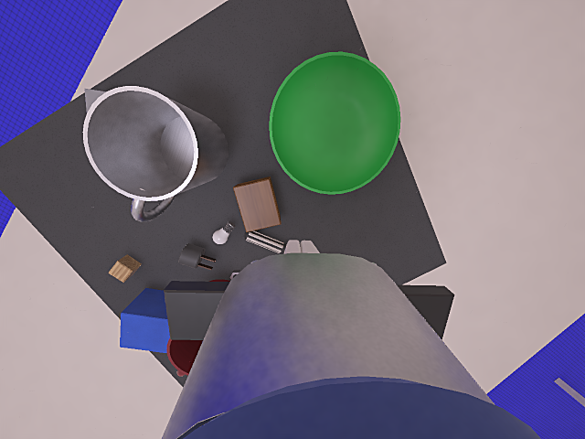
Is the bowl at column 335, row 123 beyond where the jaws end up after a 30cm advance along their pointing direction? nope
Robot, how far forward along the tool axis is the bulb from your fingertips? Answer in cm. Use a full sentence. To be level with the bulb, the gripper must still advance 16.7cm.
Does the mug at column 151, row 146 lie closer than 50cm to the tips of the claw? yep
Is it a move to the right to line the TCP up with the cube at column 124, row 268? nope
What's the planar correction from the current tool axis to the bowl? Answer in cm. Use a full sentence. You point straight at the bowl after moving 5.4cm to the right and 8.2cm up.
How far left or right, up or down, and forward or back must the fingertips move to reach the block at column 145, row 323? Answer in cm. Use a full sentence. Expressed in the hand's own frame, the displacement to the block at column 145, row 323 is 18.1cm to the left, 15.5cm down and 12.3cm forward.
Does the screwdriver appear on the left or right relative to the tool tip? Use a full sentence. Aligning the TCP with the screwdriver requires a shift to the left.
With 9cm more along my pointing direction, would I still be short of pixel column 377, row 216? yep
